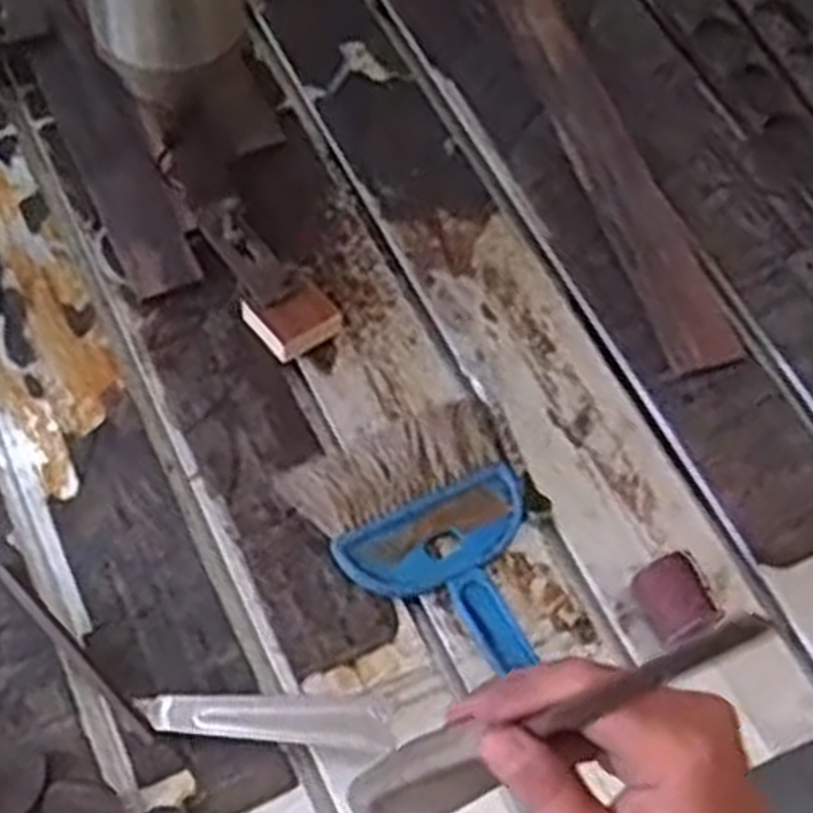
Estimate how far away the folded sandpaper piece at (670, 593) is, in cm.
69.1
